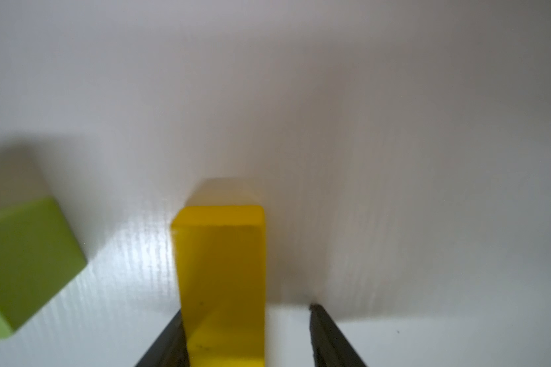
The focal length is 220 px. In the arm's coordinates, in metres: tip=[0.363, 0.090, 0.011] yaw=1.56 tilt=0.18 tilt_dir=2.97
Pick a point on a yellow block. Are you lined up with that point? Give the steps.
Yellow block: at (221, 266)
Spot straight below the gripper: (249, 319)
Error right in the image ≈ -0.009 m
Error up in the image ≈ 0.035 m
Image right, in the arm's axes = (cos(yaw), sin(yaw)) = (cos(1.56), sin(1.56)) = (0.011, 1.000)
Image up, in the arm's axes = (-sin(yaw), cos(yaw)) = (-1.000, 0.011)
Move = error right × image right + error up × image up = -0.009 × (0.011, 1.000) + 0.035 × (-1.000, 0.011) = (-0.035, -0.009) m
Target = tip + move = (0.363, 0.090) + (-0.035, -0.009) = (0.328, 0.081) m
Length of the move = √((-0.035)² + (-0.009)²) = 0.036 m
Lined up (within 0.02 m)? 0.036 ≥ 0.02, so no
